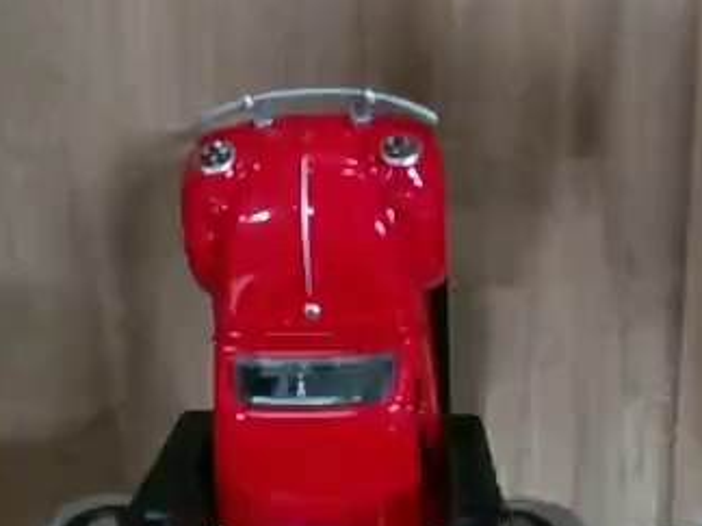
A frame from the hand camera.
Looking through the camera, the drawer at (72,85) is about 174 mm away.
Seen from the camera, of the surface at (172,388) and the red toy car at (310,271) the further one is the surface at (172,388).
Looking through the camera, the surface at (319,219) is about 135 mm away.
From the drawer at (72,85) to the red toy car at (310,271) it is 76 mm.
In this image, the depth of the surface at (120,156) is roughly 178 mm.
